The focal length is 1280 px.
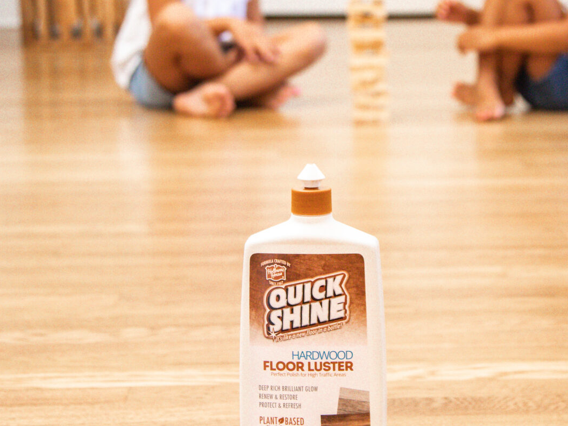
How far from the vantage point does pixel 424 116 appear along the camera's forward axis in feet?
9.16

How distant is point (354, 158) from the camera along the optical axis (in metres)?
2.34

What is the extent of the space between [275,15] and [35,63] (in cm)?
144

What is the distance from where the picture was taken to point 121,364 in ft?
4.30

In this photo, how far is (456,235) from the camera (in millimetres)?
1786

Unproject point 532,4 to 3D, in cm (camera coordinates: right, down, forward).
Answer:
(53, -45, 270)

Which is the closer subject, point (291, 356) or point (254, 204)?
point (291, 356)

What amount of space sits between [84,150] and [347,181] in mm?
598

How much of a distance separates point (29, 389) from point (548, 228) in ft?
2.80

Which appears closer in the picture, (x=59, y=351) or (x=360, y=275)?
(x=360, y=275)

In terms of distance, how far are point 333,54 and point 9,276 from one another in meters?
2.42

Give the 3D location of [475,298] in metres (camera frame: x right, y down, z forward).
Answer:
(0.22, 0.10, 1.50)

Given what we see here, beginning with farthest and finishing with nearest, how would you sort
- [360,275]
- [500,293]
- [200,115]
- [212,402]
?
[200,115] > [500,293] > [212,402] > [360,275]

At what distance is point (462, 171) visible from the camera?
2.23m

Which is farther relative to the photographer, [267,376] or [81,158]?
[81,158]

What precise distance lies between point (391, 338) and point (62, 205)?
2.68 ft

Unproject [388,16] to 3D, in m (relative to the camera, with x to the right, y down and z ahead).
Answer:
(0.41, -0.78, 5.01)

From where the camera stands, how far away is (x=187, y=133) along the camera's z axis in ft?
8.68

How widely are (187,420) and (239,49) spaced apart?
188cm

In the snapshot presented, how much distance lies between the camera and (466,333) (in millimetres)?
1372

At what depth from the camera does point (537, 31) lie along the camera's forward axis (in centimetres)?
268

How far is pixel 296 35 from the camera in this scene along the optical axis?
295 centimetres

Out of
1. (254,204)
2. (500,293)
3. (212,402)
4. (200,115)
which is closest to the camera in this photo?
(212,402)
